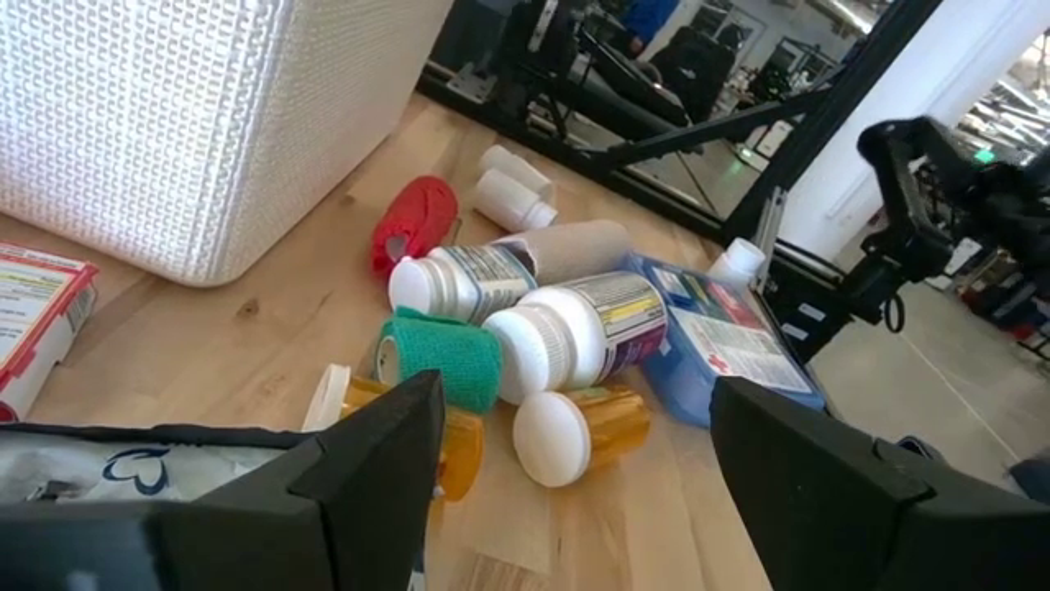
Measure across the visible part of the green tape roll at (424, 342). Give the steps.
Actual span ≈ 5.4 cm
Opposite edges: (382, 339), (499, 377)
Span in the image = √((499 − 382)² + (377 − 339)²) = 123 px
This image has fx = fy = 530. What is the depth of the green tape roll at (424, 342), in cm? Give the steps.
Distance from the camera = focal length × actual span ÷ span in the image = 530 × 5.4 ÷ 123 = 23.3 cm
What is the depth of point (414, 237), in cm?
29.9
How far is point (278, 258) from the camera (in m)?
0.26
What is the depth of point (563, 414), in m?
0.24
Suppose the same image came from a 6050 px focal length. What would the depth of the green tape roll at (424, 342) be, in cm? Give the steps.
Distance from the camera = focal length × actual span ÷ span in the image = 6050 × 5.4 ÷ 123 = 265.6 cm
